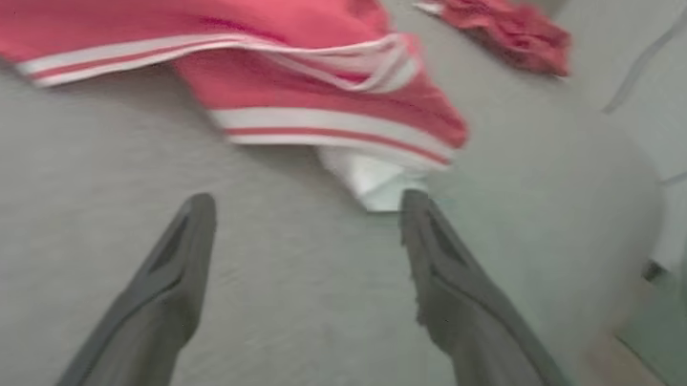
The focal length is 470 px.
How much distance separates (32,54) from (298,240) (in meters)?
0.14

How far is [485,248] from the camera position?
0.917 ft

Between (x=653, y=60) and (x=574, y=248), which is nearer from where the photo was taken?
(x=574, y=248)

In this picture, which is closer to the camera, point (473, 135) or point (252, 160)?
point (252, 160)

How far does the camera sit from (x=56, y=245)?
0.516ft

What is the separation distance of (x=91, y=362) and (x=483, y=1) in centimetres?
50.5

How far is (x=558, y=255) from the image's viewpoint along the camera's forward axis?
314 mm

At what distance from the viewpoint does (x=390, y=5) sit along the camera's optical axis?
47.9cm

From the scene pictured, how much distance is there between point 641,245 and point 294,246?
1.016ft

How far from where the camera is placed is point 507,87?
0.46 meters

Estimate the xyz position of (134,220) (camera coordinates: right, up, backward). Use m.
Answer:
(-0.082, -0.011, -0.178)

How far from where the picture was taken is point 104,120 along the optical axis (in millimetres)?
199

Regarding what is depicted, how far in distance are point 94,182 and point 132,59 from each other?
0.202 ft

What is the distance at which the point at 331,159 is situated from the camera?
0.799ft

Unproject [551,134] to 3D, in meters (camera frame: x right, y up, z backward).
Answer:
(0.184, 0.053, -0.425)

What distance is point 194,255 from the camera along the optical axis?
86 millimetres

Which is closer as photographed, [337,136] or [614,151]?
[337,136]
